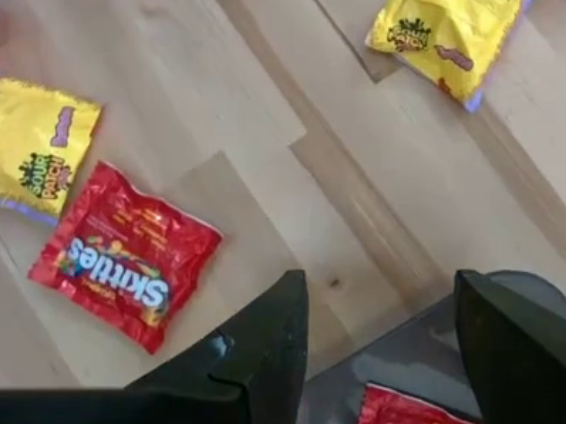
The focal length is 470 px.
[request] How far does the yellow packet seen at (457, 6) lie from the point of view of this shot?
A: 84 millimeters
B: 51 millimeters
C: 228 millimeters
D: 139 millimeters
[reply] C
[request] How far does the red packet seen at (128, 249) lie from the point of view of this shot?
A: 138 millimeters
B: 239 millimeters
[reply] B
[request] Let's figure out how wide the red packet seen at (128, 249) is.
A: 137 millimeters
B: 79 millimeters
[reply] B
